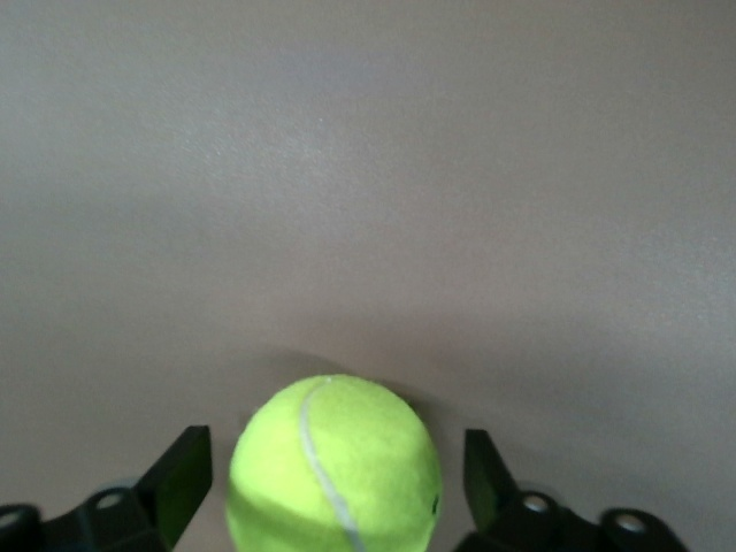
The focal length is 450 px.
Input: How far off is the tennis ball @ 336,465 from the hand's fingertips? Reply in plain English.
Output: 46 mm in a straight line.
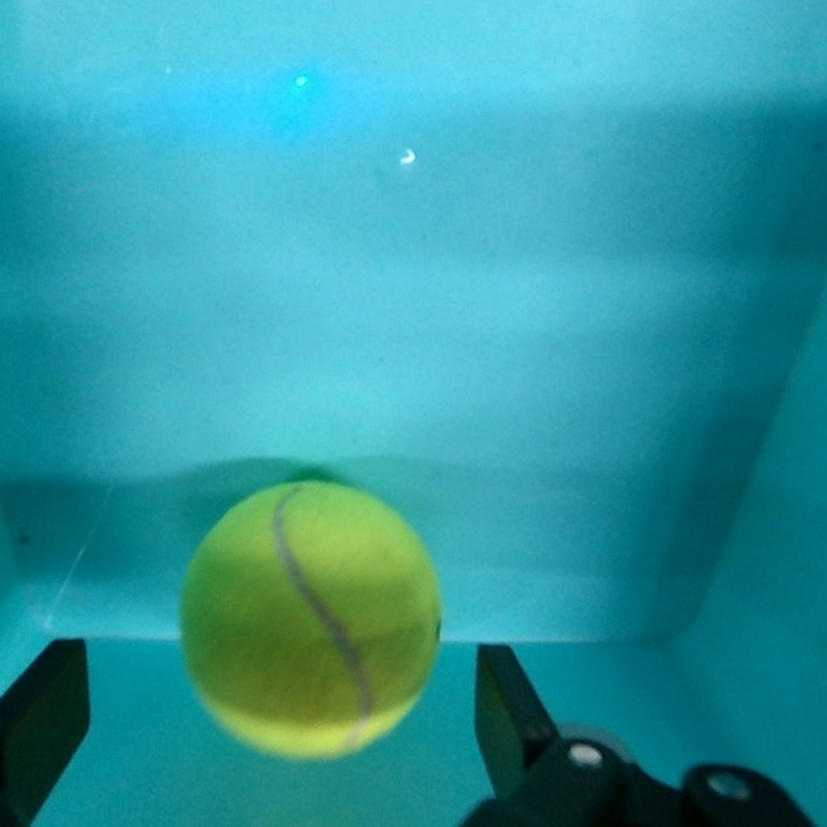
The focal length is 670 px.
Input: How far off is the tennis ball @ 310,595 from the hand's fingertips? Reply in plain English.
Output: 19 mm in a straight line.
